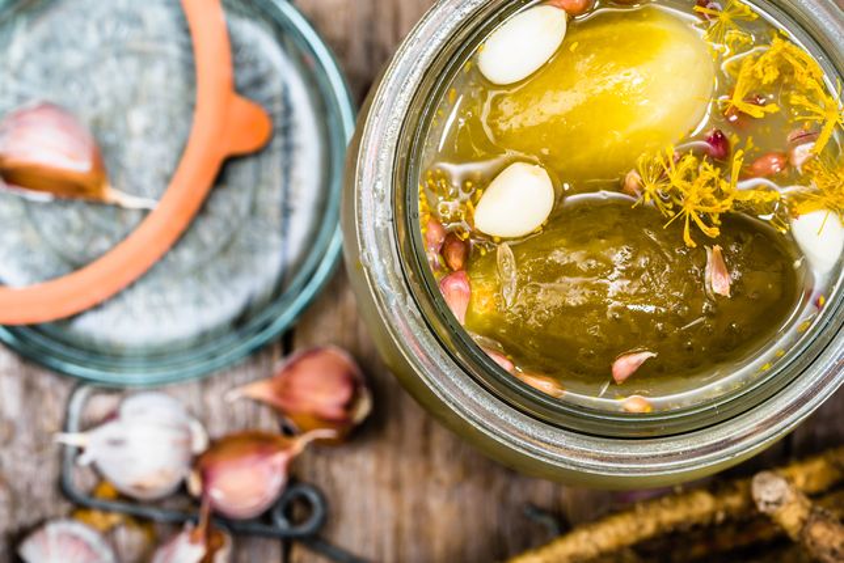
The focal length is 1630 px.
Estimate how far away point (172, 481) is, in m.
0.456
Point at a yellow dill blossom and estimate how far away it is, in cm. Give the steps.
Location: (696, 190)
Edges: (642, 180), (776, 199)
Size in pixels = sqrt((776 - 642)**2 + (199 - 180)**2) = 135 px
True size ~ 2.8 cm
Depth = focal length * true size / size in pixels = 1630 * 2.8 / 135 = 33.8 cm
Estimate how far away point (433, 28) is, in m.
0.342
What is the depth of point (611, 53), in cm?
34.4
